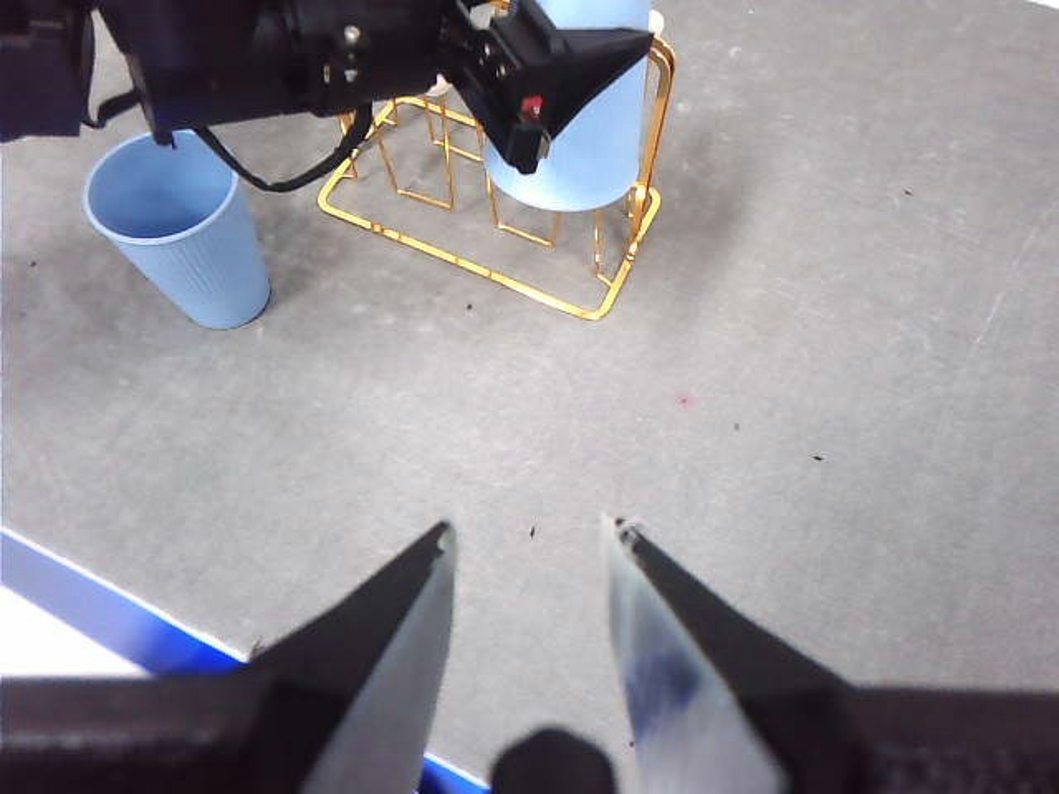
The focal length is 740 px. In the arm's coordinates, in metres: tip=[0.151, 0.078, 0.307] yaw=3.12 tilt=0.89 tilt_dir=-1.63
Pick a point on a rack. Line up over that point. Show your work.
Rack: pixel (498, 248)
Spot straight below the gripper: (505, 724)
Offset right in the picture ≈ -0.016 m
Offset up in the picture ≈ 0.311 m
Picture right, in the arm's axes = (cos(yaw), sin(yaw)) = (cos(3.12), sin(3.12)) = (-1.000, 0.022)
Picture up, in the arm's axes = (-sin(yaw), cos(yaw)) = (-0.022, -1.000)
Move = offset right × picture right + offset up × picture up = -0.016 × (-1.000, 0.022) + 0.311 × (-0.022, -1.000) = (0.009, -0.311) m
New position = tip + move = (0.151, 0.078) + (0.009, -0.311) = (0.160, -0.233) m
Distance to move = √(0.009² + (-0.311)²) = 0.311 m
Lined up to begin with (within 0.02 m)? 0.311 ≥ 0.02, so no
